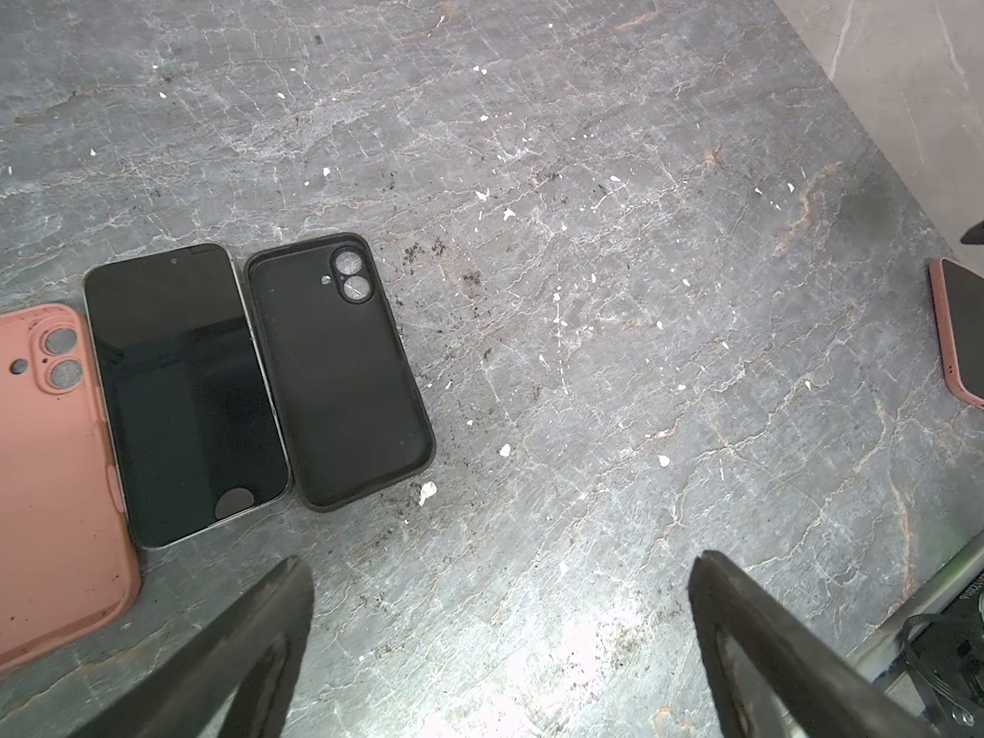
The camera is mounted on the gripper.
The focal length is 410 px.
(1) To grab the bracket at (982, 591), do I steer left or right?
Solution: Right.
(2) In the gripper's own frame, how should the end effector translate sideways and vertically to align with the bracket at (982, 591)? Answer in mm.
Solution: 353 millimetres to the right, 196 millimetres down.
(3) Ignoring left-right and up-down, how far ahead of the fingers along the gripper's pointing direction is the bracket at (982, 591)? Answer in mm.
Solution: 131 millimetres.
